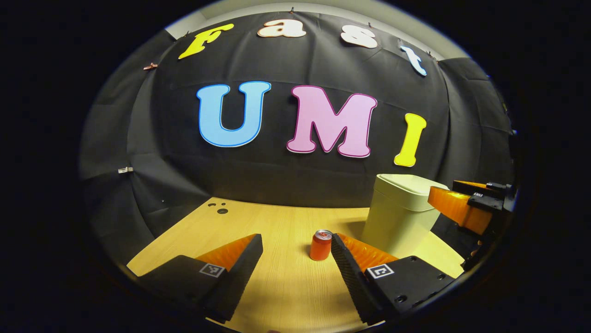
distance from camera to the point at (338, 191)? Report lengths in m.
Depth: 0.673 metres.
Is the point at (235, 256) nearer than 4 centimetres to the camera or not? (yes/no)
No
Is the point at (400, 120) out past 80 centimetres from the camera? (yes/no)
No
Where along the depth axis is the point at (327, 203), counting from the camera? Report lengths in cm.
It's roughly 70.5 centimetres from the lens.
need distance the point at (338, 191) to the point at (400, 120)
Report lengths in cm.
48.1 centimetres or so.
